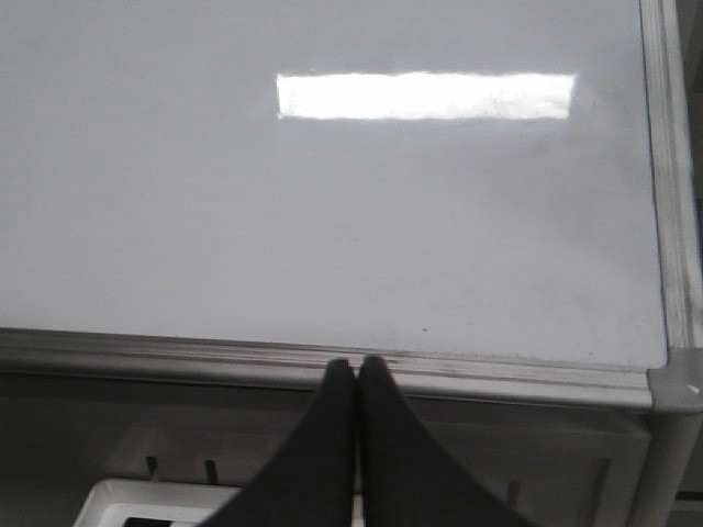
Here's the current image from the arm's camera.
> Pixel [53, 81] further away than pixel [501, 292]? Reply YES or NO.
YES
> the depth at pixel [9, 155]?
30.5 centimetres
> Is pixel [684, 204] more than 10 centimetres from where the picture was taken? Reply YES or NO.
YES
